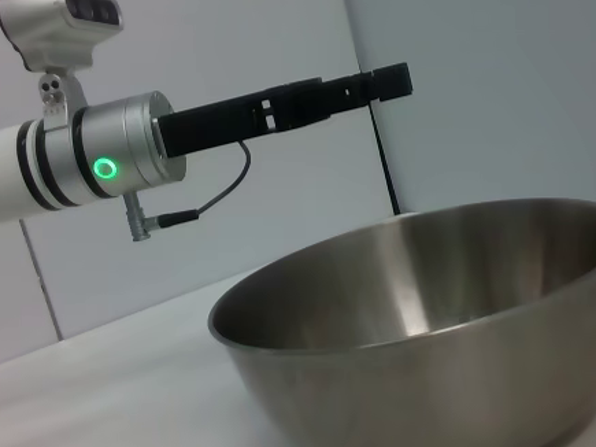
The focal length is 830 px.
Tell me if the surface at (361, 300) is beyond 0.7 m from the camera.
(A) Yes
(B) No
(B) No
